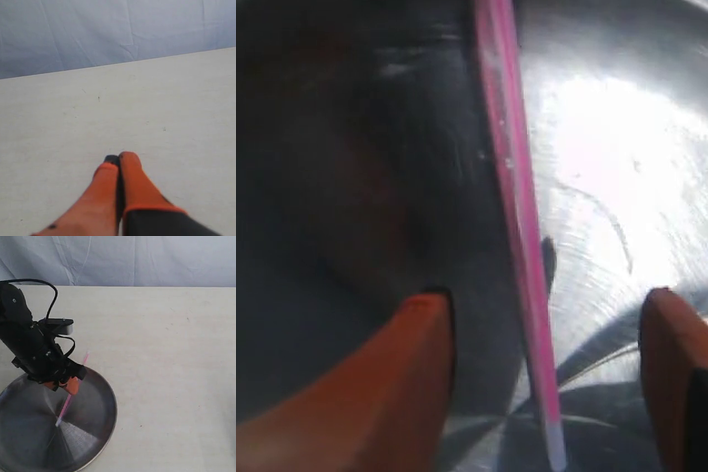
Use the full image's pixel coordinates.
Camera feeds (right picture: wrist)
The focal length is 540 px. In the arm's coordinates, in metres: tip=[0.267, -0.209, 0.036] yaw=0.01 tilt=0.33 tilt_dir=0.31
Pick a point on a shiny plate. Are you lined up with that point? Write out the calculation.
Shiny plate: at (702, 196)
Going straight down, the gripper lands at: (525, 282)
Gap right in the image ≈ 0.048 m
Gap up in the image ≈ 0.020 m
Image right, in the arm's axes = (cos(yaw), sin(yaw)) = (cos(0.01), sin(0.01)) = (1.000, 0.010)
Image up, in the arm's axes = (-sin(yaw), cos(yaw)) = (-0.010, 1.000)
Move = gap right × image right + gap up × image up = 0.048 × (1.000, 0.010) + 0.020 × (-0.010, 1.000) = (0.048, 0.020) m
New position = tip + move = (0.267, -0.209) + (0.048, 0.020) = (0.315, -0.189) m
Length of the move = √(0.048² + 0.020²) = 0.052 m
Lined up (within 0.02 m)? 0.052 ≥ 0.02, so no
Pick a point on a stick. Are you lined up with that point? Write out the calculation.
Stick: at (508, 128)
Going straight down, the gripper lands at: (525, 282)
Gap right in the image ≈ -0.004 m
Gap up in the image ≈ 0.040 m
Image right, in the arm's axes = (cos(yaw), sin(yaw)) = (cos(0.01), sin(0.01)) = (1.000, 0.010)
Image up, in the arm's axes = (-sin(yaw), cos(yaw)) = (-0.010, 1.000)
Move = gap right × image right + gap up × image up = -0.004 × (1.000, 0.010) + 0.040 × (-0.010, 1.000) = (-0.004, 0.040) m
New position = tip + move = (0.267, -0.209) + (-0.004, 0.040) = (0.263, -0.169) m
Length of the move = √((-0.004)² + 0.040²) = 0.040 m
Lined up (within 0.02 m)? 0.040 ≥ 0.02, so no
